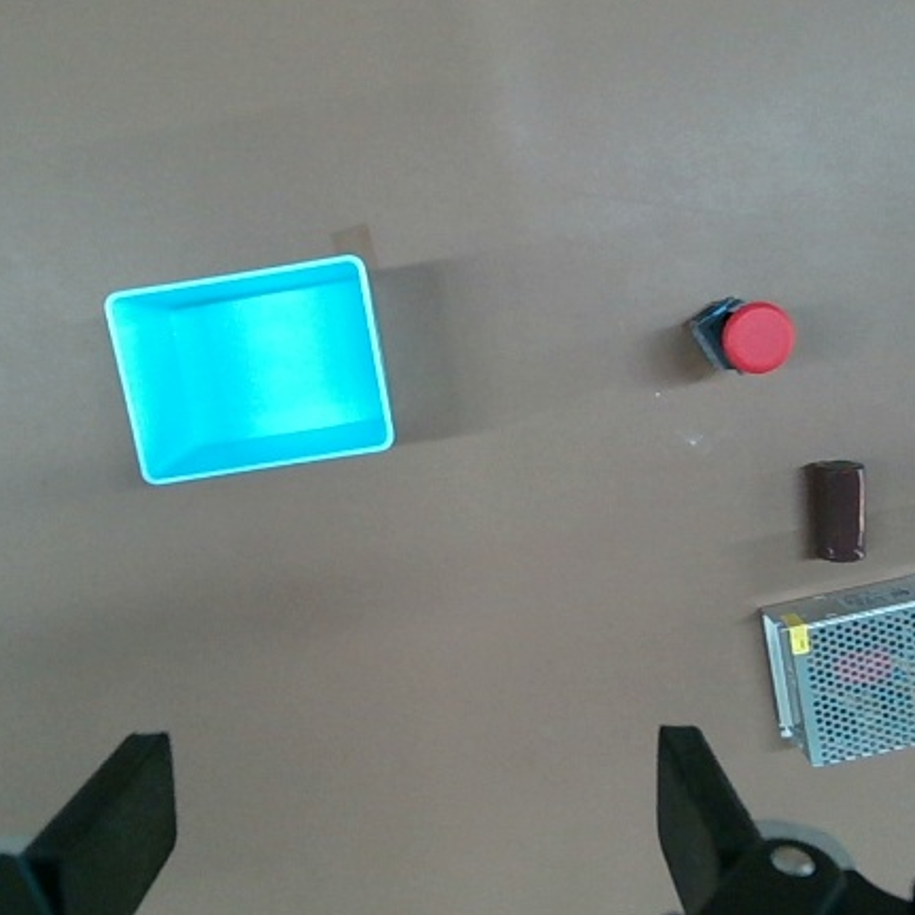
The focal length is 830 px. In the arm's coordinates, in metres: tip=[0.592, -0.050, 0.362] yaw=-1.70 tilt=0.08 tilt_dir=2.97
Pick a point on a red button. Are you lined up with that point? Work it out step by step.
Red button: at (754, 338)
Going straight down, the gripper lands at: (457, 437)
Gap right in the image ≈ 0.163 m
Gap up in the image ≈ 0.064 m
Image right, in the arm's axes = (cos(yaw), sin(yaw)) = (cos(-1.70), sin(-1.70)) = (-0.129, -0.992)
Image up, in the arm's axes = (-sin(yaw), cos(yaw)) = (0.992, -0.129)
Move = gap right * image right + gap up * image up = 0.163 * (-0.129, -0.992) + 0.064 * (0.992, -0.129) = (0.042, -0.170) m
Goal = tip + move = (0.592, -0.050) + (0.042, -0.170) = (0.634, -0.220) m
Length of the move = sqrt(0.042^2 + (-0.170)^2) = 0.175 m
Lined up (within 0.02 m)? 0.175 >= 0.02, so no
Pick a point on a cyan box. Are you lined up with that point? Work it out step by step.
Cyan box: at (249, 370)
Going straight down, the gripper lands at: (457, 437)
Gap right in the image ≈ -0.130 m
Gap up in the image ≈ 0.046 m
Image right, in the arm's axes = (cos(yaw), sin(yaw)) = (cos(-1.70), sin(-1.70)) = (-0.129, -0.992)
Image up, in the arm's axes = (-sin(yaw), cos(yaw)) = (0.992, -0.129)
Move = gap right * image right + gap up * image up = -0.130 * (-0.129, -0.992) + 0.046 * (0.992, -0.129) = (0.062, 0.123) m
Goal = tip + move = (0.592, -0.050) + (0.062, 0.123) = (0.654, 0.073) m
Length of the move = sqrt(0.062^2 + 0.123^2) = 0.138 m
Lined up (within 0.02 m)? 0.138 >= 0.02, so no
